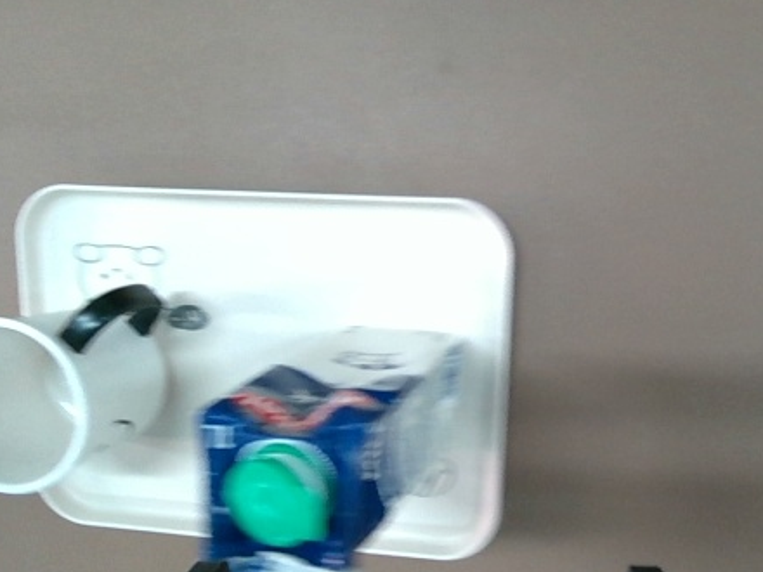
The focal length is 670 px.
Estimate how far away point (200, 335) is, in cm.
42.4
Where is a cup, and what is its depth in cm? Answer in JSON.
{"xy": [26, 396], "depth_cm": 41.5}
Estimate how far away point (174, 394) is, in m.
0.433
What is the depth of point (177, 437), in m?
0.438
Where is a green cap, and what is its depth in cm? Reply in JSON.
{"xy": [280, 487], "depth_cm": 21.5}
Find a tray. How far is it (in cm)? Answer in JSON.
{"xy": [254, 271], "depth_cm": 41.2}
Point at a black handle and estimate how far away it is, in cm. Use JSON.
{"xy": [134, 300], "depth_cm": 36.9}
